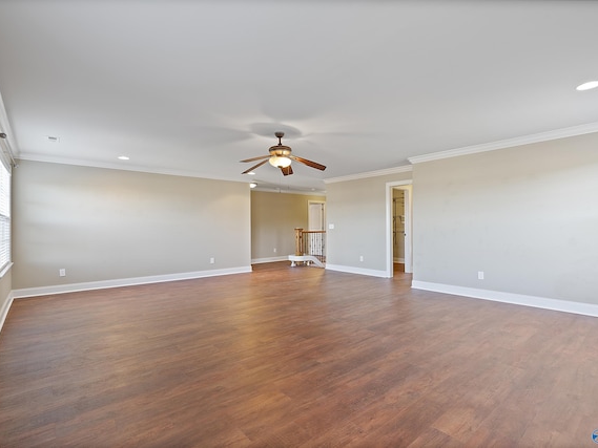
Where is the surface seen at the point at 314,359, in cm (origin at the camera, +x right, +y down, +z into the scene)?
(15, 124, 279)

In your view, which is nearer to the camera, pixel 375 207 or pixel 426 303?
pixel 426 303

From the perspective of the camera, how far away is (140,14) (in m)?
1.88

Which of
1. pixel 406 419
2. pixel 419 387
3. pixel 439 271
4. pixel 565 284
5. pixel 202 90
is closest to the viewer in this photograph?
pixel 406 419

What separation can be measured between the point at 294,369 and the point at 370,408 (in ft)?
2.54

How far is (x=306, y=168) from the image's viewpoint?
6678 mm

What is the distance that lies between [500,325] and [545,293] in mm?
1344

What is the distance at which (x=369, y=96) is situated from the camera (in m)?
3.03

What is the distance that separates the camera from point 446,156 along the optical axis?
539 cm

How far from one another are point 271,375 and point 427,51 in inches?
111

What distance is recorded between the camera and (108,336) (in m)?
3.52

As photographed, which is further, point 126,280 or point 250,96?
point 126,280

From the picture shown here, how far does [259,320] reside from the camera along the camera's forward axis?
4002 millimetres

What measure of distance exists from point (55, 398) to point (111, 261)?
4.63m

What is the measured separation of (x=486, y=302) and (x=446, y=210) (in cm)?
169

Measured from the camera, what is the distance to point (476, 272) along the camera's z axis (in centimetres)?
505

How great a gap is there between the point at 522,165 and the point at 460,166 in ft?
3.00

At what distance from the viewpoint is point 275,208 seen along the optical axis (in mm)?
10654

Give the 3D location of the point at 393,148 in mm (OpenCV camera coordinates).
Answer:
(1590, -1270, 5072)

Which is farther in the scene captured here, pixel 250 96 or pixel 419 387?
pixel 250 96

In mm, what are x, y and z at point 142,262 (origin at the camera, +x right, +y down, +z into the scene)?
(-3400, 846, 6738)

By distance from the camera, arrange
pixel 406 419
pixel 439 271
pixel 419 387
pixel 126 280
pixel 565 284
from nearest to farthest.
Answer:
pixel 406 419 → pixel 419 387 → pixel 565 284 → pixel 439 271 → pixel 126 280

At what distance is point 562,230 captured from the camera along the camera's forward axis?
4176 millimetres
